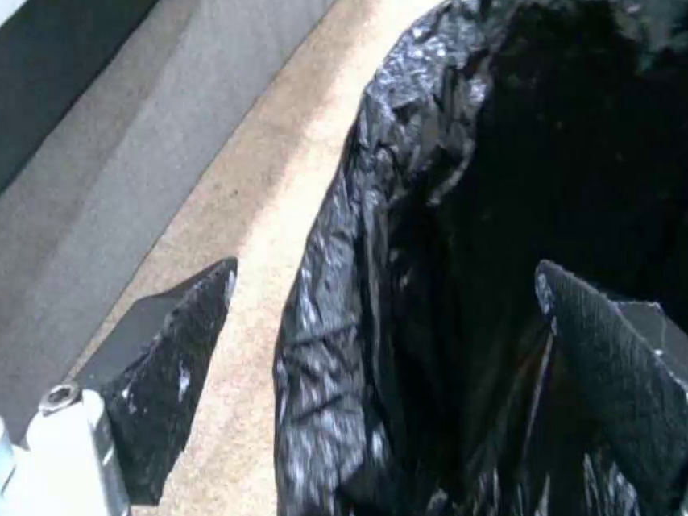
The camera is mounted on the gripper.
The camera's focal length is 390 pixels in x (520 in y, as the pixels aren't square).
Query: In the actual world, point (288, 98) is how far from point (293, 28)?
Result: About 0.071 m, straight-line.
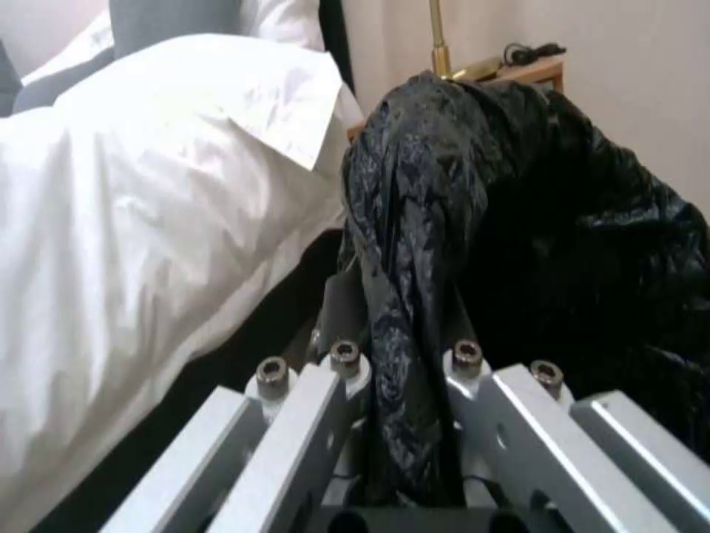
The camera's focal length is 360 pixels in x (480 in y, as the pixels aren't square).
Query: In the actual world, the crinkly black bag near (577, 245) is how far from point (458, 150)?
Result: About 0.110 m, straight-line.
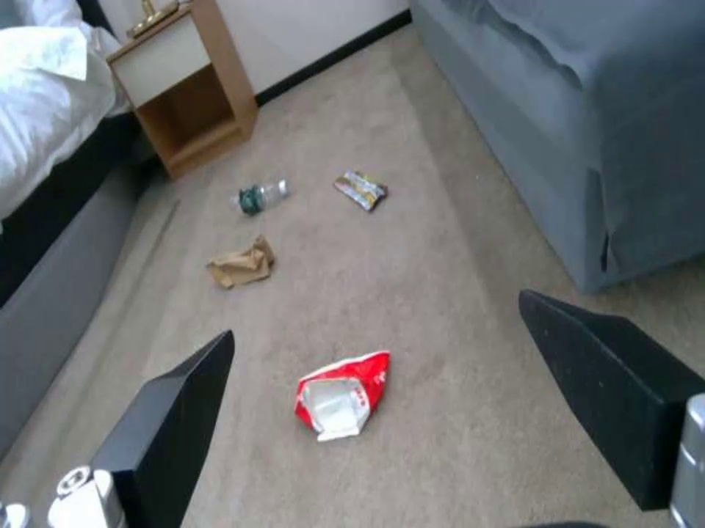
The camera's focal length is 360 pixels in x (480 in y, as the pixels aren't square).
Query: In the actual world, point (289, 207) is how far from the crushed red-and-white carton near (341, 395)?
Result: About 0.597 m, straight-line.
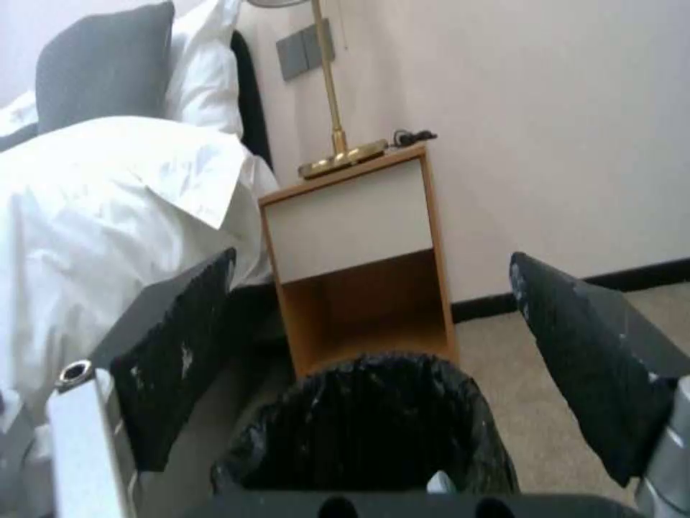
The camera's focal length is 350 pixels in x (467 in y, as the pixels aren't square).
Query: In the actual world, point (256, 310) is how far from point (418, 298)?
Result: About 0.479 m, straight-line.
